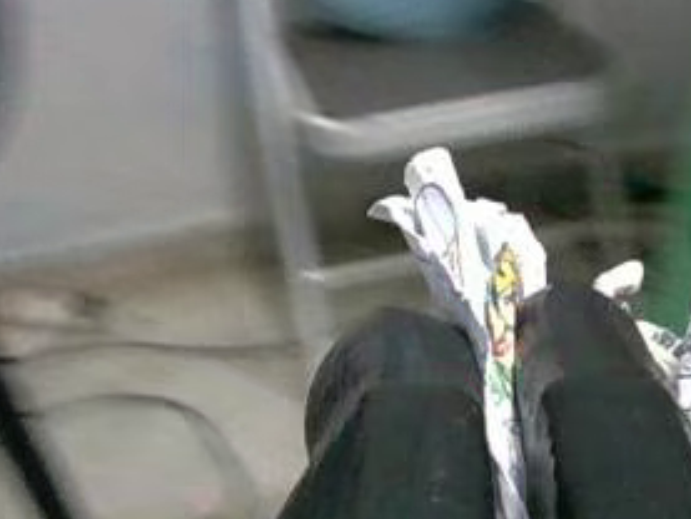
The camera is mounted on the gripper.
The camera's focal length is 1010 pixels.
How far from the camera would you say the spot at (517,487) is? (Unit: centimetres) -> 7.3
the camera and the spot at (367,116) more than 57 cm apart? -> yes
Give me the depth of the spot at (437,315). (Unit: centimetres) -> 8.7
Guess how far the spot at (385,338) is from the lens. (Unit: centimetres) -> 7.7
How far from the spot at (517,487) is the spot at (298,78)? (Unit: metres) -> 1.085
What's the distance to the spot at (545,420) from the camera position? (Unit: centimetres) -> 7.1
